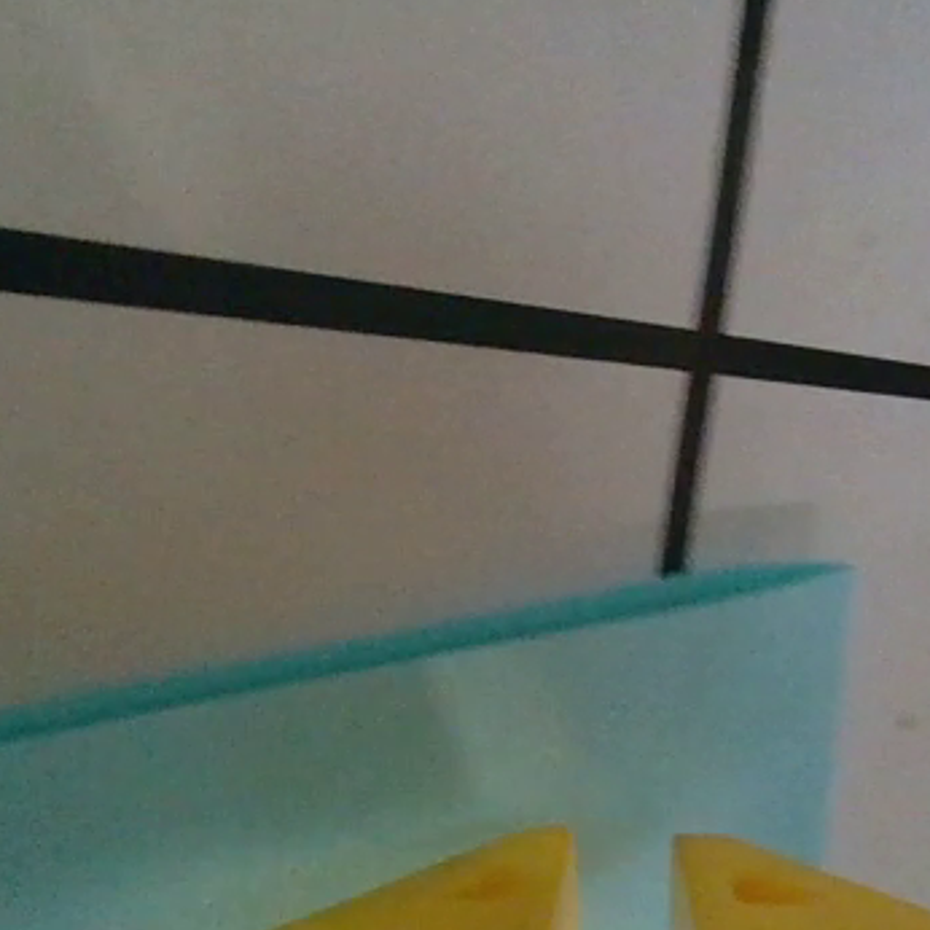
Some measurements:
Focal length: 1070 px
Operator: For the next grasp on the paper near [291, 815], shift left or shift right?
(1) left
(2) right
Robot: 1
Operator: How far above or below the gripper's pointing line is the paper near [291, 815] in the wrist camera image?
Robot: 0.010 m up
